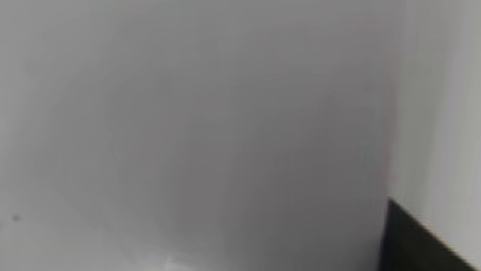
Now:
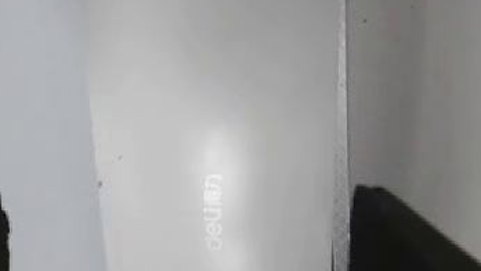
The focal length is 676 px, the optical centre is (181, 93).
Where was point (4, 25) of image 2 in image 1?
out of view
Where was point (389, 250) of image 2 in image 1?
on the gripper
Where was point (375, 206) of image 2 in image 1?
on the gripper
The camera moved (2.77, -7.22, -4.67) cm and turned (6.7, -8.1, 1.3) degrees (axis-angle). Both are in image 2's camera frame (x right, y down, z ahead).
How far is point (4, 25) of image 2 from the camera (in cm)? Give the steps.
Match in image 1: out of view, so can't triangulate
Depth ≈ 20.1 cm
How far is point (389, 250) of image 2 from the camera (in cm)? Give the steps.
Match in image 1: it moves with the camera, so can't triangulate
Depth ≈ 9.8 cm
